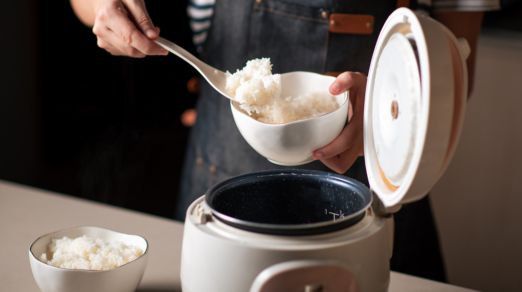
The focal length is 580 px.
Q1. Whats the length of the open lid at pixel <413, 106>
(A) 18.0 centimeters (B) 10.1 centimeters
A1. A

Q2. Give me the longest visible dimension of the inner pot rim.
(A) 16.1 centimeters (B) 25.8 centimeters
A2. A

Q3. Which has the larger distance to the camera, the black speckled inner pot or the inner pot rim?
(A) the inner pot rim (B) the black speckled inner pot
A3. B

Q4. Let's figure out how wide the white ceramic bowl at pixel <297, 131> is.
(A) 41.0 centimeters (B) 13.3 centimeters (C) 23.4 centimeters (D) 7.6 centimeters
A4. B

